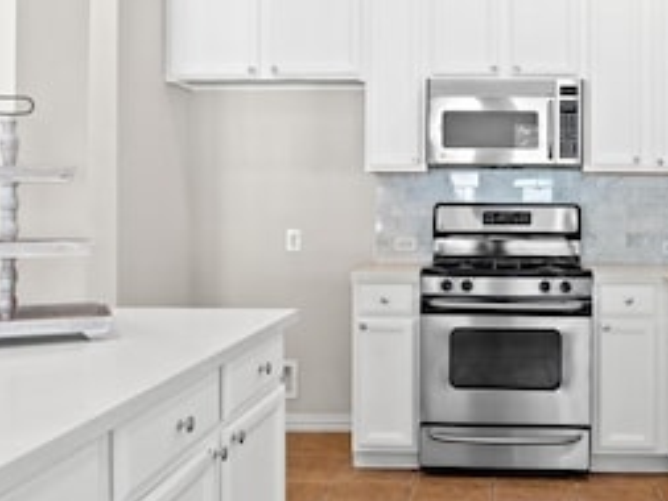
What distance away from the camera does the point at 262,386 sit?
2312 mm

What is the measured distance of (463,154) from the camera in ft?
12.6

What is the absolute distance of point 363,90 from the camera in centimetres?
431

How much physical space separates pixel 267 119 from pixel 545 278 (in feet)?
5.62

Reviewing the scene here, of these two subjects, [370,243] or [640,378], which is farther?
[370,243]

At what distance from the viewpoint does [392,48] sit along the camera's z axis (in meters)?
3.94

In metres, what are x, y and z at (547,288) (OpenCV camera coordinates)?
(0.92, 0.17, 3.58)

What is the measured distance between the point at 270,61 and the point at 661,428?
2.44 meters

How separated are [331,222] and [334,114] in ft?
1.82

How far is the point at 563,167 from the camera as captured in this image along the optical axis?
3.85 meters

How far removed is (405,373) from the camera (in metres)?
3.78

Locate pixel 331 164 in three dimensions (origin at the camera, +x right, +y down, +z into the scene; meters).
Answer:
(0.00, -0.44, 4.44)

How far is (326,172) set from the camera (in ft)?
14.6

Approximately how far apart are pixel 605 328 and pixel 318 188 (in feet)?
5.45

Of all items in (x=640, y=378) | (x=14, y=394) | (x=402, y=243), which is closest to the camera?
(x=14, y=394)

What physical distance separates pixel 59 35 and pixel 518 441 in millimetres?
2380

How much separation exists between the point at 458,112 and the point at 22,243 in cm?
232

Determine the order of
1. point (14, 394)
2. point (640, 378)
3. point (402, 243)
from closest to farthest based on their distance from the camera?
point (14, 394) → point (640, 378) → point (402, 243)

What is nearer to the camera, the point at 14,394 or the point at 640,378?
the point at 14,394

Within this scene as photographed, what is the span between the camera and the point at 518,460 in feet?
12.0

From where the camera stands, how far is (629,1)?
3.70 meters

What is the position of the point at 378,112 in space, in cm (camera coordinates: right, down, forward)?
(22, -65, 397)

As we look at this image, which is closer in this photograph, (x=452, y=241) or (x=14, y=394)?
(x=14, y=394)
